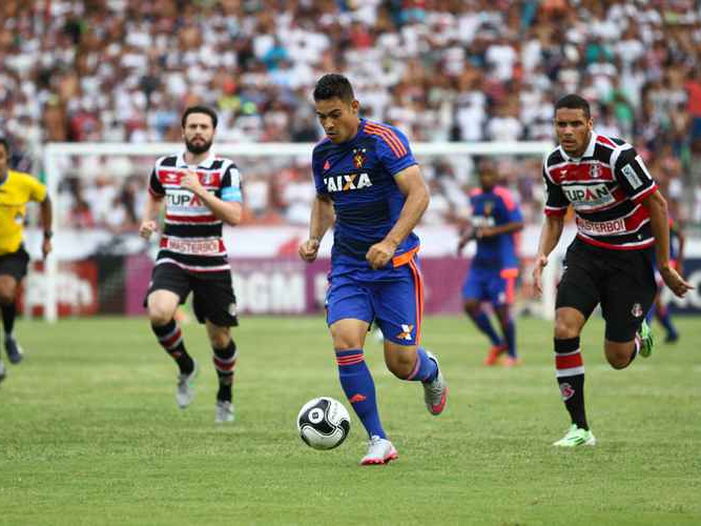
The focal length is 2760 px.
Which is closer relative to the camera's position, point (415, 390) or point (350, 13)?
point (415, 390)

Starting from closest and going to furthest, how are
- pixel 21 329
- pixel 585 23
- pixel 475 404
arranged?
pixel 475 404 < pixel 21 329 < pixel 585 23

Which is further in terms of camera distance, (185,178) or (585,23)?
(585,23)

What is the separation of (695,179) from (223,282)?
36.0 metres

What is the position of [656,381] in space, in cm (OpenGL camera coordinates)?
(341, -132, -3077)

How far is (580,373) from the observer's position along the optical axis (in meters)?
19.8

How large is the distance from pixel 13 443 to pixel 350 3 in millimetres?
47646

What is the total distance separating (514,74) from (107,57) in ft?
32.5

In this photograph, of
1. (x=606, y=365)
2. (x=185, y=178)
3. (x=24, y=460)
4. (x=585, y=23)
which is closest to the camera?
(x=24, y=460)

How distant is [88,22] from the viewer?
67806 mm

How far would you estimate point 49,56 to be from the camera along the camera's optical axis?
66.4 meters

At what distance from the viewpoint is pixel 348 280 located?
59.8 feet

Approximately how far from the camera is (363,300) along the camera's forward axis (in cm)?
1809

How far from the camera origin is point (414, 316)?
18250mm

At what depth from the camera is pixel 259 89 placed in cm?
6219

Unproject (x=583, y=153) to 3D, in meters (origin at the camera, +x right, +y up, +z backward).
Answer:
(1.64, 0.77, -19.45)

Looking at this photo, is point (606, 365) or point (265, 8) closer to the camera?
point (606, 365)

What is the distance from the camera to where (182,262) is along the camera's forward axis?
912 inches

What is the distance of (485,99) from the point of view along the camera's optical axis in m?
61.3

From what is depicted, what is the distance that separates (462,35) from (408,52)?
1482 mm

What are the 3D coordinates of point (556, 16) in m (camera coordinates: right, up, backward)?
(4.82, 5.76, -64.57)

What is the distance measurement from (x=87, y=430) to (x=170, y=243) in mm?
2123

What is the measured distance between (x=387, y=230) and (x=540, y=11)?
155ft
